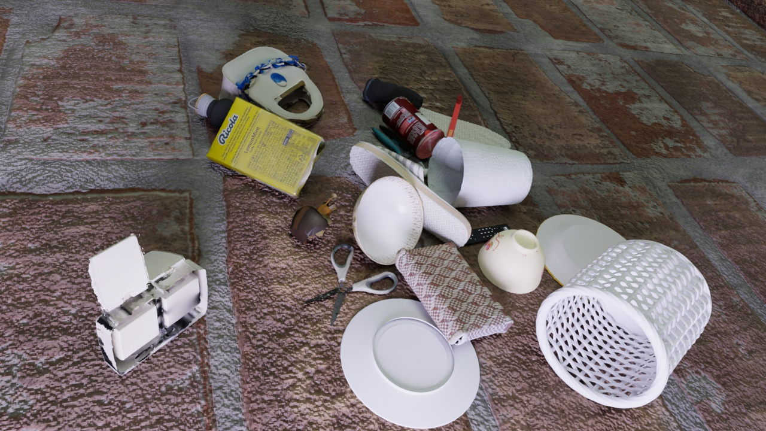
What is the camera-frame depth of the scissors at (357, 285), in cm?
86.2
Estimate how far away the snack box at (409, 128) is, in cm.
111.9
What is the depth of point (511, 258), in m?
0.915
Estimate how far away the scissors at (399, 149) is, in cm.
113.0
